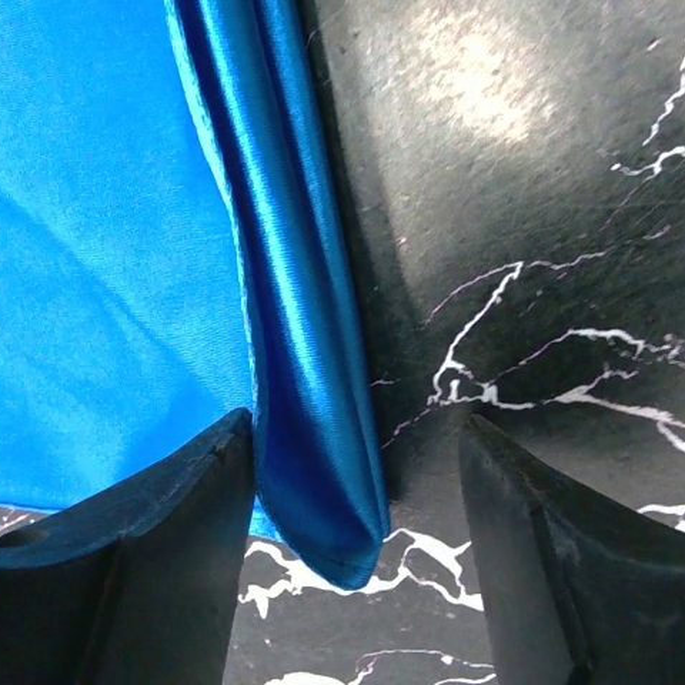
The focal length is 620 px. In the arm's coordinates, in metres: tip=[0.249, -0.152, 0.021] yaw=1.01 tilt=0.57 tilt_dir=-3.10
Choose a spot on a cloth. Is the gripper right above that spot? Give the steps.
Cloth: at (60, 267)
Going straight down, the gripper lands at: (357, 421)
Error right in the image ≈ -0.092 m
Error up in the image ≈ 0.026 m
Image right, in the arm's axes = (cos(yaw), sin(yaw)) = (cos(1.01), sin(1.01)) = (0.532, 0.847)
Image up, in the arm's axes = (-sin(yaw), cos(yaw)) = (-0.847, 0.532)
Move = error right × image right + error up × image up = -0.092 × (0.532, 0.847) + 0.026 × (-0.847, 0.532) = (-0.071, -0.064) m
Target = tip + move = (0.249, -0.152) + (-0.071, -0.064) = (0.178, -0.216) m
Distance to move = √((-0.071)² + (-0.064)²) = 0.096 m
Lined up (within 0.02 m)? 0.096 ≥ 0.02, so no
